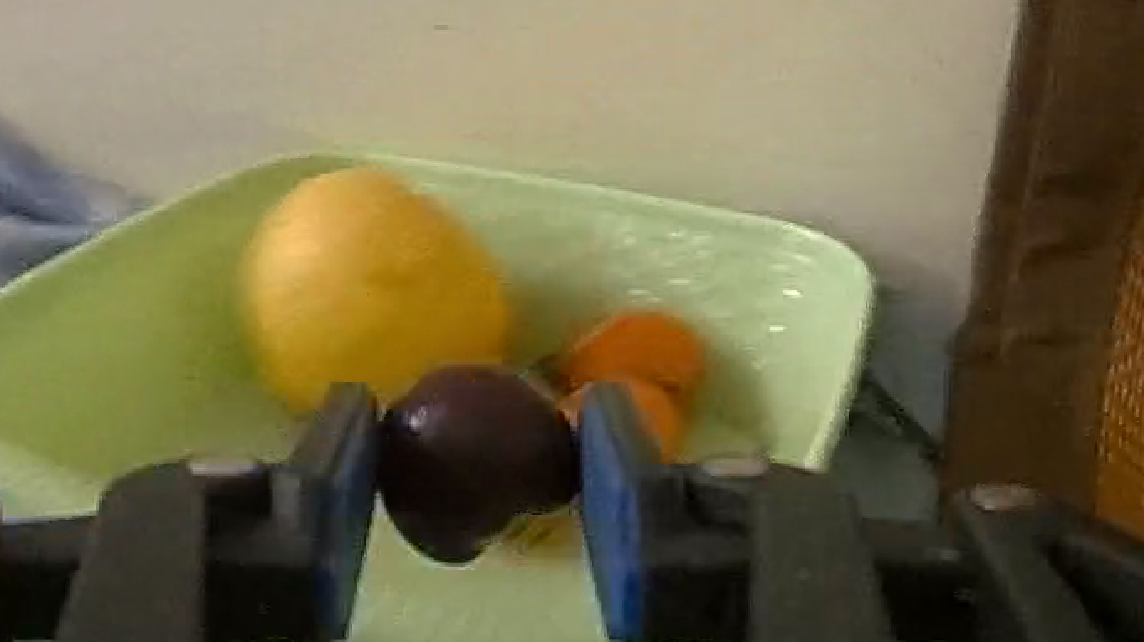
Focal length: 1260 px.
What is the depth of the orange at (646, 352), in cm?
28.3
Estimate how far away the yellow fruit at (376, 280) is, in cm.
29.2
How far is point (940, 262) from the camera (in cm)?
30.6
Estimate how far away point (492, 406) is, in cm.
13.8
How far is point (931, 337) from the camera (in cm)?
30.4
